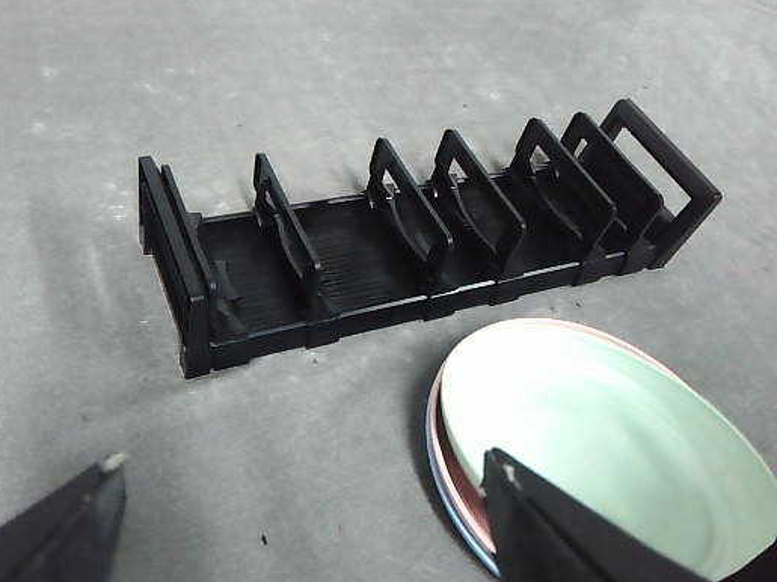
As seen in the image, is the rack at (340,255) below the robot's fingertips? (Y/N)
N.
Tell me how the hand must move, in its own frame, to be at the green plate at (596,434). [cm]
In gripper coordinates, the offset from the fingertips to the green plate at (596,434) is 18.9 cm right, 16.3 cm down and 28.6 cm forward.
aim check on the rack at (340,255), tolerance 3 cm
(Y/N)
N
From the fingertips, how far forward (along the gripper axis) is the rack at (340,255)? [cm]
The remaining forward travel before the fingers are even with the rack at (340,255) is 37.5 cm.
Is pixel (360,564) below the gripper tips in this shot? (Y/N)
Y.
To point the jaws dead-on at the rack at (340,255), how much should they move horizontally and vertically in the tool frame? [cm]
To center the rack at (340,255) on the tool axis, the gripper moves 2.4 cm right and 6.7 cm down.
